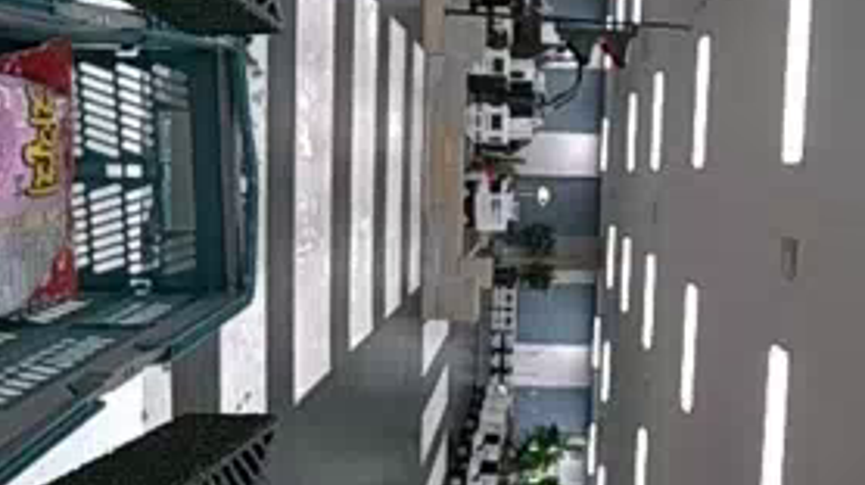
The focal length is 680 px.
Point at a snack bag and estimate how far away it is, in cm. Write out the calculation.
Position in the image: (20, 82)
Endpoints: (20, 54), (23, 309)
Apparent size = √((23 - 20)² + (309 - 54)²) = 255 px
Physical size ≈ 16.3 cm
Distance from the camera = focal length × physical size / apparent size = 680 × 16.3 / 255 = 43.5 cm
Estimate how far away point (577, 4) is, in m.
13.426
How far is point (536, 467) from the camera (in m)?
10.820
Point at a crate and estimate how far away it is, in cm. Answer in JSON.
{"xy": [163, 125], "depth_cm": 49.1}
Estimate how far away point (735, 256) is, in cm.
528.6
